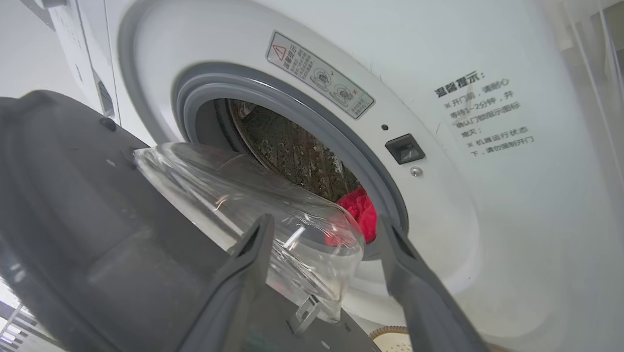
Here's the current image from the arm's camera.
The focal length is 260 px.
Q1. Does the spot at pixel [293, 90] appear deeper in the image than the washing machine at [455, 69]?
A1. yes

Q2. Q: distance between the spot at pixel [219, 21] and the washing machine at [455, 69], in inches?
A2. roughly 6.7 in

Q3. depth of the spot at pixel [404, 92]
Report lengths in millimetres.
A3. roughly 141 mm

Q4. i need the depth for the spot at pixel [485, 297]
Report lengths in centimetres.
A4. roughly 23.7 cm

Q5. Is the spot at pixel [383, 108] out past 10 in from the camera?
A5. no

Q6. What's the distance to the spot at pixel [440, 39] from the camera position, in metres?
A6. roughly 0.116 m

